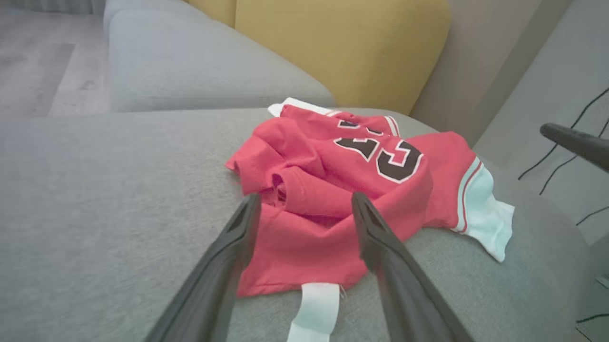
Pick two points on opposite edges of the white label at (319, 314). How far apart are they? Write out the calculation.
Actual size: about 2.4 cm
Edges: (298, 310), (337, 318)
Size in the image = sqrt((337 - 298)^2 + (318 - 310)^2) = 40 px
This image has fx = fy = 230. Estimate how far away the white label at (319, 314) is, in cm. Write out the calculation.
Depth = focal length * actual size / size in the image = 230 * 2.4 / 40 = 13.8 cm
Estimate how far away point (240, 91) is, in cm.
53.0
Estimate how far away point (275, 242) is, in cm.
15.3
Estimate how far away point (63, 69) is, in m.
1.177
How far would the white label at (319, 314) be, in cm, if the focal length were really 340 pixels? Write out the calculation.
Depth = focal length * actual size / size in the image = 340 * 2.4 / 40 = 20.4 cm
